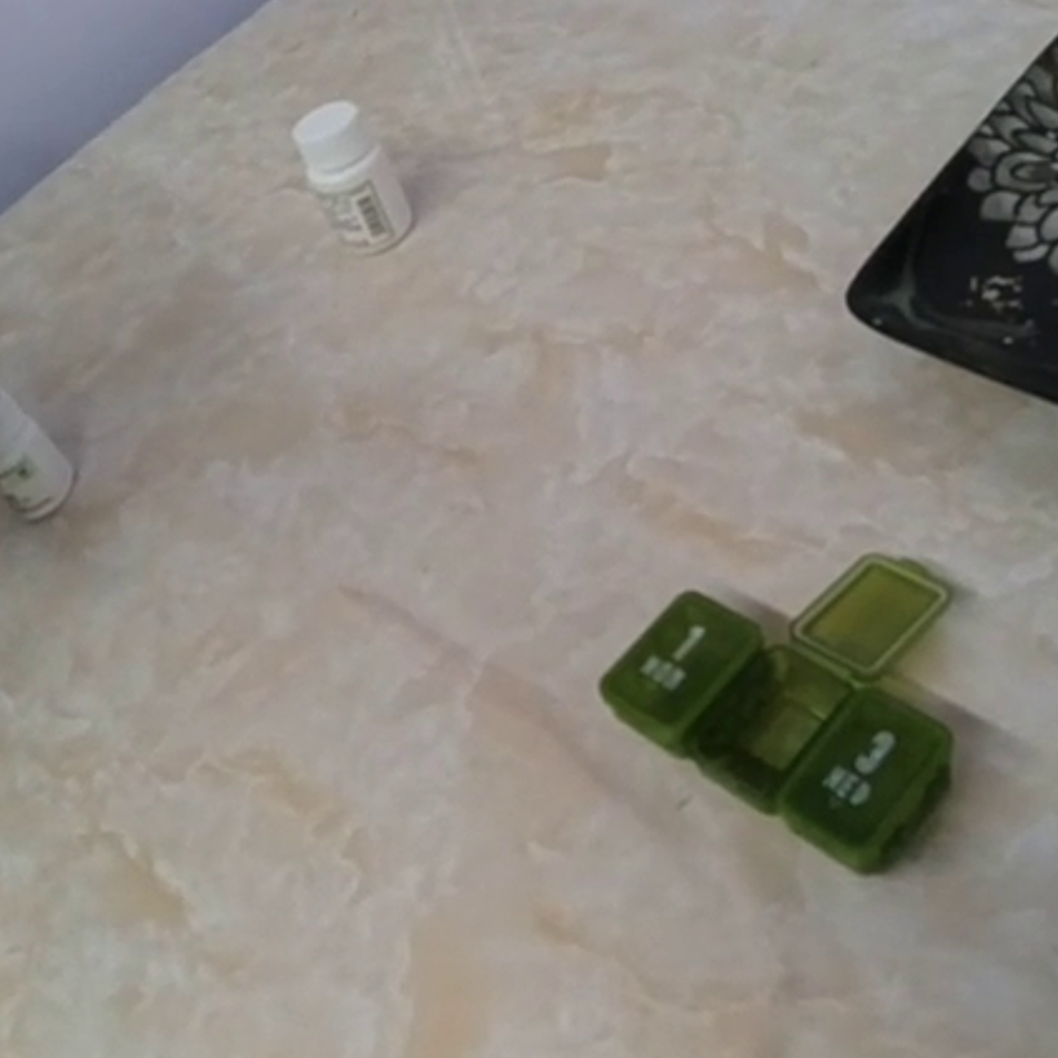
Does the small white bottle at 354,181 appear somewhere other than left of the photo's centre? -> no
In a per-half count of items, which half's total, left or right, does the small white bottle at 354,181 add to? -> left
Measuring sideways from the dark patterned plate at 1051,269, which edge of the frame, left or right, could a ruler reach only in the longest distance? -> left
